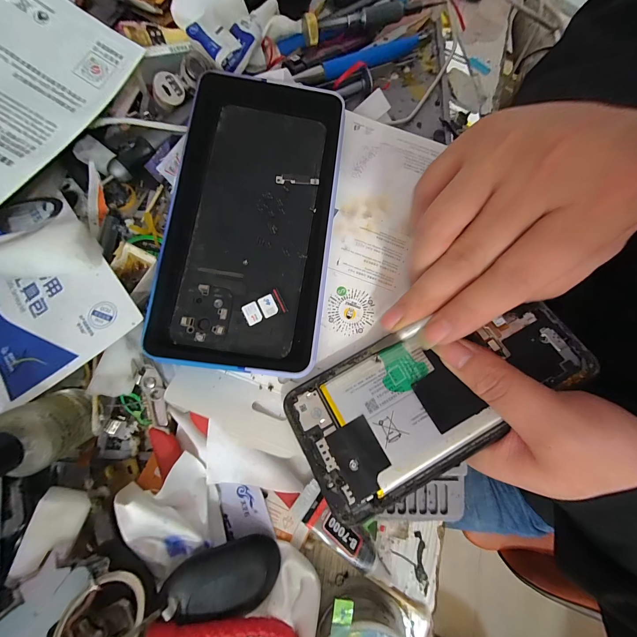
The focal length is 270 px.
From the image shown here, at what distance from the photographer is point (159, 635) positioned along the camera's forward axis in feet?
0.373

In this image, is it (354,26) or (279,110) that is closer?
(279,110)

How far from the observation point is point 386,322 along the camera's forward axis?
156mm

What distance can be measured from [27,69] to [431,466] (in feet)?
1.100

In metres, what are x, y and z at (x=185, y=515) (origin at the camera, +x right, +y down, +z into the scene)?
(-0.069, 0.102, 0.140)

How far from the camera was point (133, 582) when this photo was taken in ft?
0.393

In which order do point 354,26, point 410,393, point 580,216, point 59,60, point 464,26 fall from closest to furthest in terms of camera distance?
point 580,216 → point 410,393 → point 59,60 → point 354,26 → point 464,26

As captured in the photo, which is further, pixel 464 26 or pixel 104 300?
pixel 464 26

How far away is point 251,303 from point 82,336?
9.2 centimetres

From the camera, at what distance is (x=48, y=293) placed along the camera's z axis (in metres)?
0.157

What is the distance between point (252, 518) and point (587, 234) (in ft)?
0.677

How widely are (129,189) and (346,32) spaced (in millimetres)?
208

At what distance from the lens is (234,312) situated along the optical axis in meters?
0.163

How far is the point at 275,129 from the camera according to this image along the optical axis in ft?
0.599

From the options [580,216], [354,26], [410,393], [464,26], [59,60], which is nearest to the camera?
[580,216]

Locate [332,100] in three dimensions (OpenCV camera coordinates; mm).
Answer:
(10, -147, 183)

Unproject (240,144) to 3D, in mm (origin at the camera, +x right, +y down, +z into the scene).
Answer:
(-52, -115, 179)

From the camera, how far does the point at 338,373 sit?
0.159m

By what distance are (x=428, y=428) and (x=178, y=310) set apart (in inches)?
6.13

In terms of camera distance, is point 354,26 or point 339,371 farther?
point 354,26

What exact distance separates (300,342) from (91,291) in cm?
12.4

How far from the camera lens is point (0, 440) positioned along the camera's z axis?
4.66 inches

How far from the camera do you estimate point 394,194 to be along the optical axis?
191 mm
